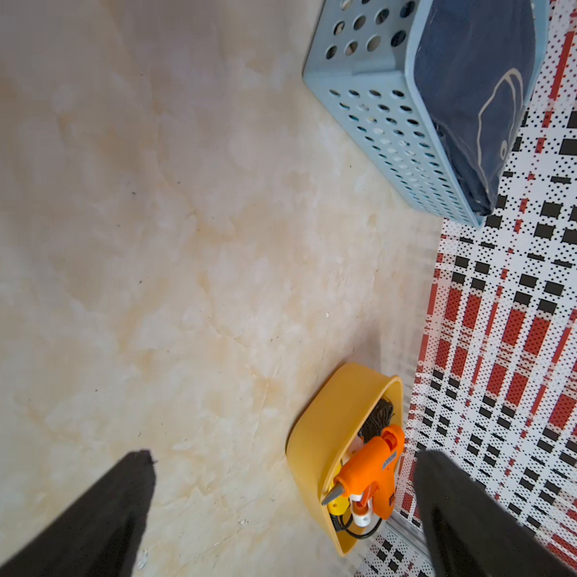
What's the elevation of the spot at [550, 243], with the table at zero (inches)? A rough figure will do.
around 6 inches
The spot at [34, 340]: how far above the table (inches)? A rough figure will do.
around 0 inches
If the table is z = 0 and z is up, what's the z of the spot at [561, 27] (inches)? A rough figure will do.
around 3 inches
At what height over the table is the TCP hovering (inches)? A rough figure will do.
around 5 inches
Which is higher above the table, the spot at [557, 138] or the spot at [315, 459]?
the spot at [557, 138]
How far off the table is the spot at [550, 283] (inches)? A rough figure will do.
around 6 inches
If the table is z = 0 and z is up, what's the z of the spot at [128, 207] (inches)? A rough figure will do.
around 0 inches
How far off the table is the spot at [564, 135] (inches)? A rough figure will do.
around 5 inches
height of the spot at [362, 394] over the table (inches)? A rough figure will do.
around 2 inches
